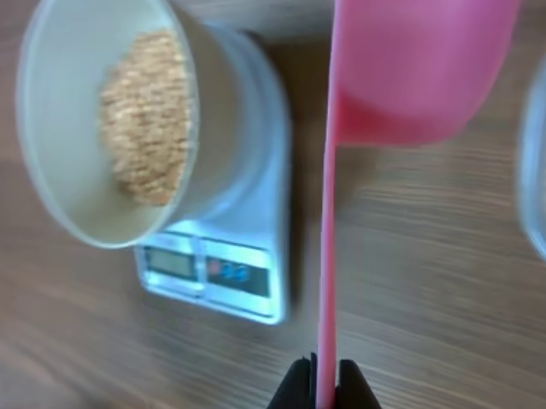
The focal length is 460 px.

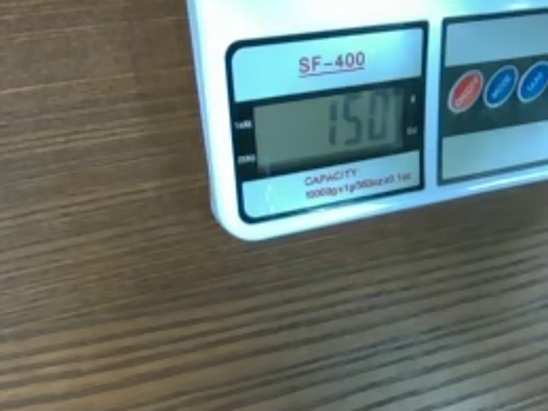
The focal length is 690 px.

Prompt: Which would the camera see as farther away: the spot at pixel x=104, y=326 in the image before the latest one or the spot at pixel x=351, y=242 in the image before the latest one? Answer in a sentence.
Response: The more distant is the spot at pixel x=104, y=326 in the image before the latest one.

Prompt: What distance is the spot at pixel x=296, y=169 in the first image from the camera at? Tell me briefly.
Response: Close to 330mm.

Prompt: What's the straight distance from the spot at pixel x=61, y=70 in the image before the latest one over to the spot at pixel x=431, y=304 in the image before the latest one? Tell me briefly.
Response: About 304mm, straight-line.

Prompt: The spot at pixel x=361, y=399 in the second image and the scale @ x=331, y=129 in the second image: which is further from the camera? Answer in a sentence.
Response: The farther one is the spot at pixel x=361, y=399 in the second image.

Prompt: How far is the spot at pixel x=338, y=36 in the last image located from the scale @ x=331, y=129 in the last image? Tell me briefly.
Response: Best guess: 28mm.

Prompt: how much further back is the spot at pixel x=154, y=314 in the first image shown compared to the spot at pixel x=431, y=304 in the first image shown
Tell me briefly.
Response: Looks like 162mm.

